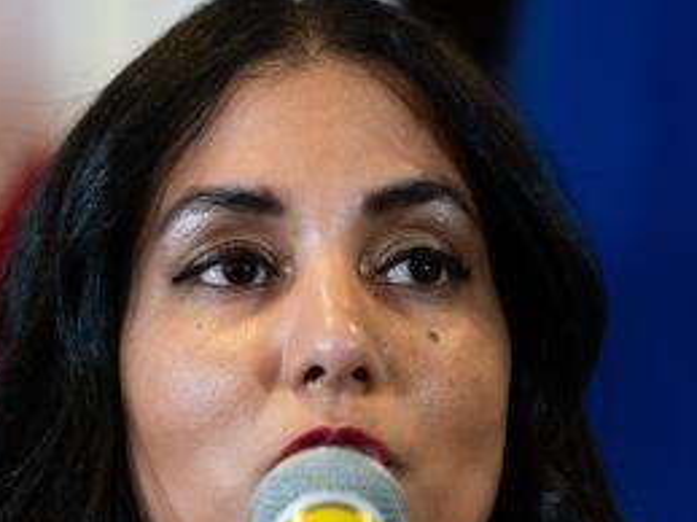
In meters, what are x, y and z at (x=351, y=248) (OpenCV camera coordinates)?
(0.00, -0.01, 3.87)

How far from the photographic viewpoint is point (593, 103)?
6601mm

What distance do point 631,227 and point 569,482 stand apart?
2.38 metres

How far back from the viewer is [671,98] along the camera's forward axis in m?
6.61

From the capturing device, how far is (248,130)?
4000mm

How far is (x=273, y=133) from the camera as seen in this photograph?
3.99 metres

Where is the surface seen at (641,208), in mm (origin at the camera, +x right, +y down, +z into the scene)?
(311, -56, 6571)

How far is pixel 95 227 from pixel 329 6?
11.0 inches

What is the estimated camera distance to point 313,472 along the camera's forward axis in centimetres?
336

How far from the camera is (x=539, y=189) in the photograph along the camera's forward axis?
413cm

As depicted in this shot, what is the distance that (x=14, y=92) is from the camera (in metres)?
6.58

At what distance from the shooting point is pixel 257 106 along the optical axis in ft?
13.2

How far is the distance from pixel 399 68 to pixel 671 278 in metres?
2.40

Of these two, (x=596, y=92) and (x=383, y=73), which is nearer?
(x=383, y=73)

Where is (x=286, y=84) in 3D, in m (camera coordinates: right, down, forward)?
(-0.04, -0.12, 4.06)

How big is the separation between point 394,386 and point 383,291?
15 cm

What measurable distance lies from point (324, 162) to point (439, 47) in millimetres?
262

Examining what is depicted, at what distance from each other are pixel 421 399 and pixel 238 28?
0.49 m

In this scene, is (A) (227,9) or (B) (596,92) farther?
(B) (596,92)

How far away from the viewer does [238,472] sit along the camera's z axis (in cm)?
374
